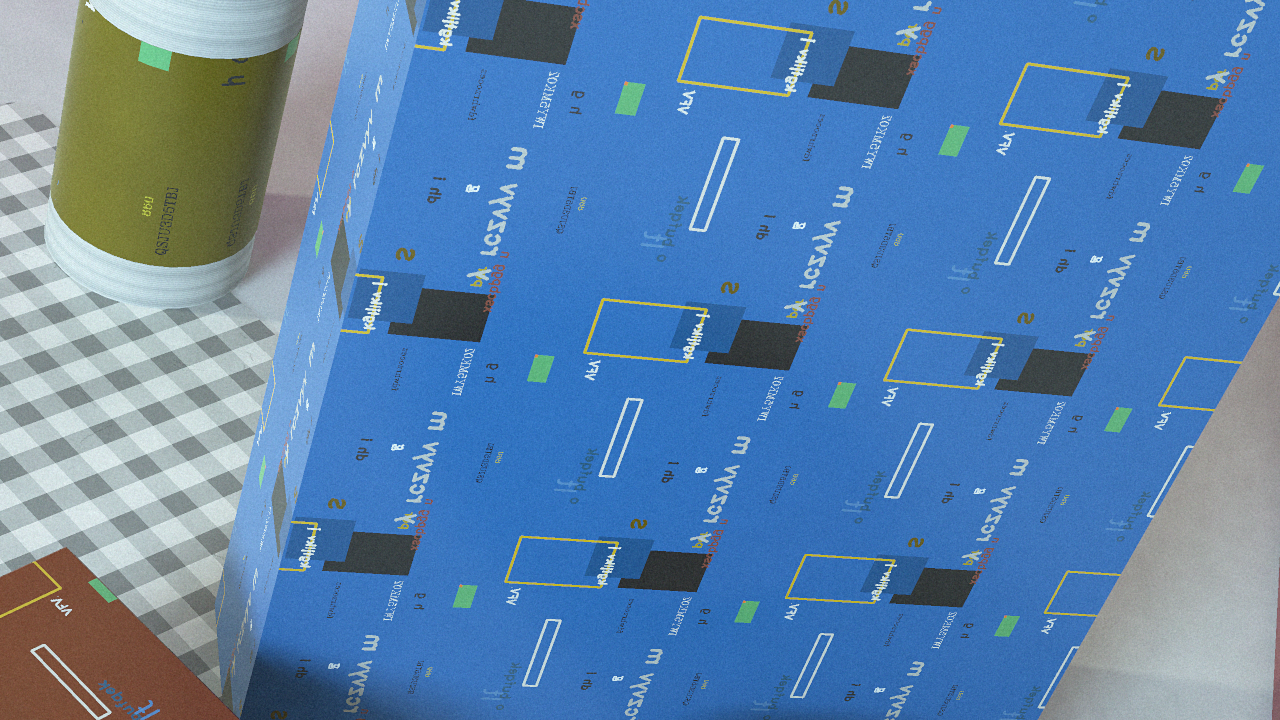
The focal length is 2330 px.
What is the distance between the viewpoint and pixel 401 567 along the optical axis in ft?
1.643

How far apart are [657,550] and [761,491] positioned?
0.027 meters

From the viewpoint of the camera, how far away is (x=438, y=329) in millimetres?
459

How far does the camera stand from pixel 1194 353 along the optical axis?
0.504 metres

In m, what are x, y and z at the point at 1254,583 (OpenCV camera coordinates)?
(0.183, 0.067, 0.695)

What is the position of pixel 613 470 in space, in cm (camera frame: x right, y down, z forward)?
(-0.6, 2.3, 49.4)

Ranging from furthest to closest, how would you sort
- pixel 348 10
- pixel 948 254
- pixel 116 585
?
pixel 348 10, pixel 116 585, pixel 948 254

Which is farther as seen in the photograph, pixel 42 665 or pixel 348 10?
pixel 348 10

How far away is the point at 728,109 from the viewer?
437 mm

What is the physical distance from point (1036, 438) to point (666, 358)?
0.300 ft

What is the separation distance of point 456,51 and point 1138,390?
0.180m

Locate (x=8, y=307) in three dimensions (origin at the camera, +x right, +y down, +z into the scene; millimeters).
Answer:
(-172, -14, 633)

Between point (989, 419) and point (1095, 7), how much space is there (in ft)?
0.344

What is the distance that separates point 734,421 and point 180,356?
0.207 metres

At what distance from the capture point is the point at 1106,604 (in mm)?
668

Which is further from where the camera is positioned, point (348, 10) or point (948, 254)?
point (348, 10)

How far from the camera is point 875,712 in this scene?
56.6 cm

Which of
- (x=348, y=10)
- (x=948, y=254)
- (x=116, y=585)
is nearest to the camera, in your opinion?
(x=948, y=254)

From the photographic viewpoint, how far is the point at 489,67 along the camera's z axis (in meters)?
0.420

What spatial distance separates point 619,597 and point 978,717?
10.9 centimetres

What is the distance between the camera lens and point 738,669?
545 mm

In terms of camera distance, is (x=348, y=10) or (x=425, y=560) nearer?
(x=425, y=560)

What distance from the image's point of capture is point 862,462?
507 millimetres
